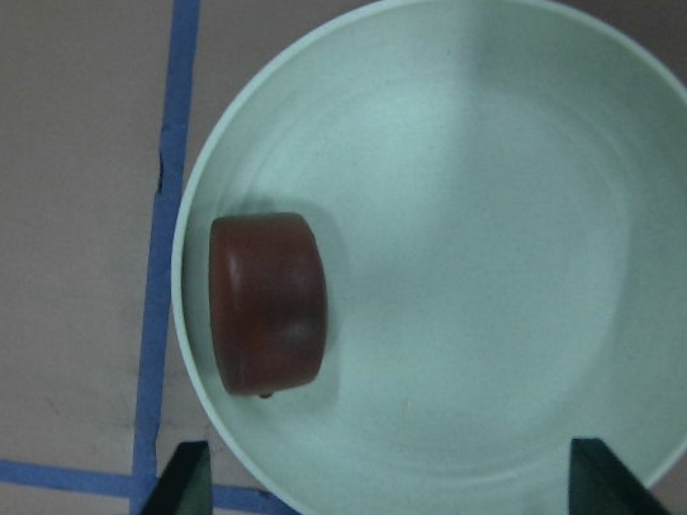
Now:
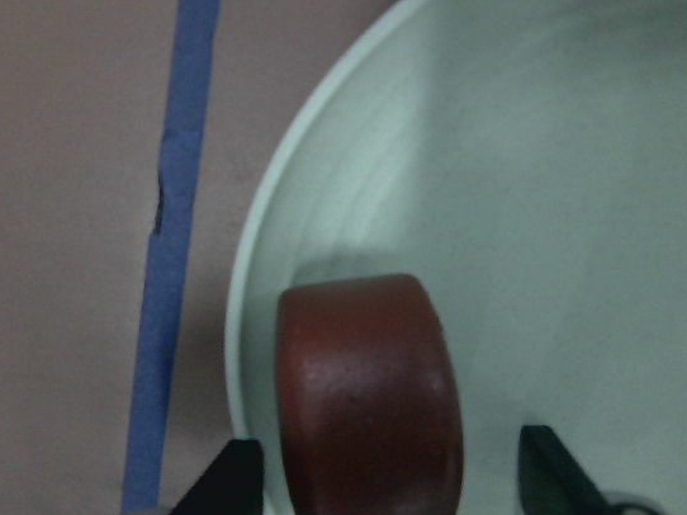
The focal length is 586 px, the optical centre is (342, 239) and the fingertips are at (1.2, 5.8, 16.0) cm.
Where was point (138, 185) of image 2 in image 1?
[147, 161]
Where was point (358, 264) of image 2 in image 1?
[263, 206]
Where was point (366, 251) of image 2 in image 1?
[268, 199]
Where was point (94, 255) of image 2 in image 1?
[118, 209]
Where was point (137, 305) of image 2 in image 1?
[147, 242]
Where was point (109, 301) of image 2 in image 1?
[129, 240]
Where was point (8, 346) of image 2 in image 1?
[60, 274]
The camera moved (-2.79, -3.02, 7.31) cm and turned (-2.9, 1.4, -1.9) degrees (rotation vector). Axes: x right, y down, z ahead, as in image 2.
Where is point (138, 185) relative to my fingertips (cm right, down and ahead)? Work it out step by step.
Same point in image 1: (147, 161)
Lens distortion: small
With the camera's turn undone = (147, 161) rotated by (2.9, -1.4, 1.9) degrees = (132, 123)
Disparity in y = 123 − 185 = -62 px
Pixels from centre = 123 − 239 = -116 px
Depth = (focal length × move down − pixels from centre × move ahead) / disparity = (586 × (-3.02) − (-116) × 7.31) / (-62) = (-1769.72 − (-847.96)) / (-62) = -921.76 / (-62) = 14.9 cm
Right of the camera = (x − centre x) × depth / focal length = (138 − 342) × 14.9 / 586 = -5.2 cm
Down from the camera = (y − centre y) × depth / focal length = (185 − 239) × 14.9 / 586 = -1.4 cm
Offset = (right, down, depth) − fingertips = (-5.2, -1.4, 14.9) − (1.2, 5.8, 16.0) = (-6.4, -7.2, -1.1) cm
Between the fingers? no
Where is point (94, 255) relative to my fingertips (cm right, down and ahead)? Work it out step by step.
Same point in image 1: (118, 209)
Lens distortion: small
With the camera's turn undone = (118, 209) rotated by (2.9, -1.4, 1.9) degrees = (102, 171)
Disparity in y = 171 − 255 = -84 px
Pixels from centre = 171 − 239 = -68 px
Depth = (focal length × move down − pixels from centre × move ahead) / disparity = (586 × (-3.02) − (-68) × 7.31) / (-84) = (-1769.72 − (-497.08)) / (-84) = -1272.64 / (-84) = 15.2 cm
Right of the camera = (x − centre x) × depth / focal length = (94 − 342) × 15.2 / 586 = -6.4 cm
Down from the camera = (y − centre y) × depth / focal length = (255 − 239) × 15.2 / 586 = 0.4 cm
Offset = (right, down, depth) − fingertips = (-6.4, 0.4, 15.2) − (1.2, 5.8, 16.0) = (-7.6, -5.4, -0.8) cm
Between the fingers? no
